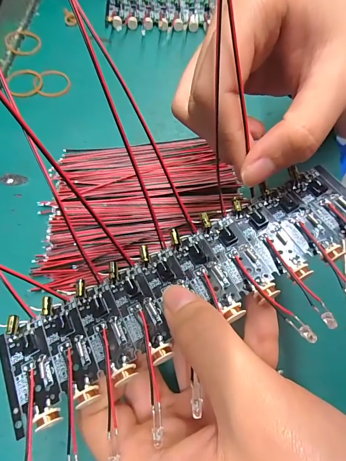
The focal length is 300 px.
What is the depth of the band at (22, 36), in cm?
28.9
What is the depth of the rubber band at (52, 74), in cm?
27.3
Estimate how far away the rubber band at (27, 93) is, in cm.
26.9
